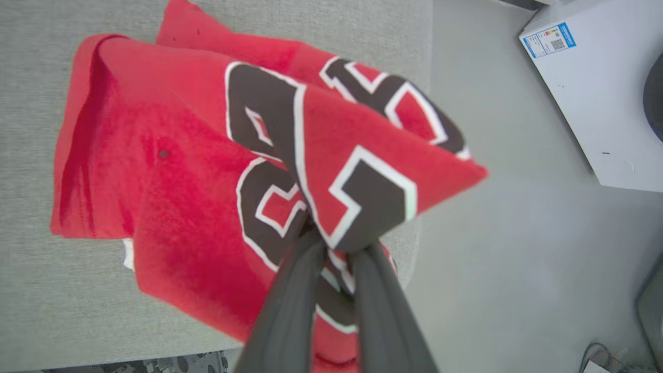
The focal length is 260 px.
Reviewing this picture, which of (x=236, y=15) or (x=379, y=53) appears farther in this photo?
(x=379, y=53)

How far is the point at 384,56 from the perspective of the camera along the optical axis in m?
0.216

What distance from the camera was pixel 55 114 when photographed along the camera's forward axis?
15.5 cm

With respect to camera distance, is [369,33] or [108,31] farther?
[369,33]

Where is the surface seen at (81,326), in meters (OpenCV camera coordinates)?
(-0.188, 0.109, 0.180)

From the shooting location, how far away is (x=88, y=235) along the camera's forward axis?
16.6cm

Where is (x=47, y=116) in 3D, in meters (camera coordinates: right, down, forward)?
(-0.180, -0.042, 0.154)

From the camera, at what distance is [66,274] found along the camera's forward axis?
172mm

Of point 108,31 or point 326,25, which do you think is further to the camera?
point 326,25

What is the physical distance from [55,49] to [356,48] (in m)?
0.205

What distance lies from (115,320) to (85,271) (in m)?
0.045

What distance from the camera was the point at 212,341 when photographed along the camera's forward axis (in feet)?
0.677

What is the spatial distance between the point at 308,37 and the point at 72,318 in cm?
27.7

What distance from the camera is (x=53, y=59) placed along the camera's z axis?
0.151 metres

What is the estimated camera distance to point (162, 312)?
194 millimetres

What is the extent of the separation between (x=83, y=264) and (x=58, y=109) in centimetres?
10.7

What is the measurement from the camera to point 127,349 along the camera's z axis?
0.634 ft

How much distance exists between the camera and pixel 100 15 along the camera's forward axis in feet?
0.510

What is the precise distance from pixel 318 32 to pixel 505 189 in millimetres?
734

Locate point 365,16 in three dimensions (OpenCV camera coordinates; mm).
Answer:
(29, -137, 209)

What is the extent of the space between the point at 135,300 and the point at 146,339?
1.43 inches
